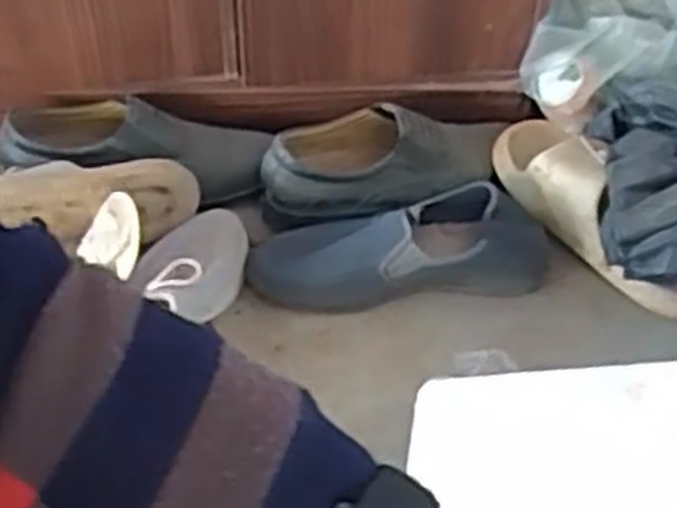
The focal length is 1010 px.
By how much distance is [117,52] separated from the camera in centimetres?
94.9

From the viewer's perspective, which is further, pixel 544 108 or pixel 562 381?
pixel 544 108

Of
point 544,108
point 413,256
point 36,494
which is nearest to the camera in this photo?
point 36,494

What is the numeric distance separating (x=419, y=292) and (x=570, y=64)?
0.253 m

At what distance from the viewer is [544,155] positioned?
937 millimetres

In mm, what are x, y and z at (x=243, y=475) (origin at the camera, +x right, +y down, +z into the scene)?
(-26, 59, 270)

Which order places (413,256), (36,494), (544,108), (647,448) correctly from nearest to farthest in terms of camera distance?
(36,494), (647,448), (413,256), (544,108)

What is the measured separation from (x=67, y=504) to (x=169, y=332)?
60 millimetres

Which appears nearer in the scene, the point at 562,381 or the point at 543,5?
the point at 562,381

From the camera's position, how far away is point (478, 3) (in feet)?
3.002

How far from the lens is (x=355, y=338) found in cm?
88.9

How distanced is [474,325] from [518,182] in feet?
0.484

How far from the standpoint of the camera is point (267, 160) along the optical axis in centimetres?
91.6

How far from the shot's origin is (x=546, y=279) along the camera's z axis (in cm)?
92.2

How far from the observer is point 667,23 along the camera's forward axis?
0.941 meters

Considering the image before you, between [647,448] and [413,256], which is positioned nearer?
[647,448]

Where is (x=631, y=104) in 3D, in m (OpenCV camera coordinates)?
(0.262, -0.134, 0.916)

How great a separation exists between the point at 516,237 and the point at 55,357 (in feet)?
2.280

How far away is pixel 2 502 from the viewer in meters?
0.265

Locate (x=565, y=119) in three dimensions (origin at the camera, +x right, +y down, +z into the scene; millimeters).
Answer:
(210, -125, 944)

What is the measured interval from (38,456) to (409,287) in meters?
0.665

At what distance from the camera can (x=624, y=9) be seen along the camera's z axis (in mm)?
936

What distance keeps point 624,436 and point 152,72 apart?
1.915ft
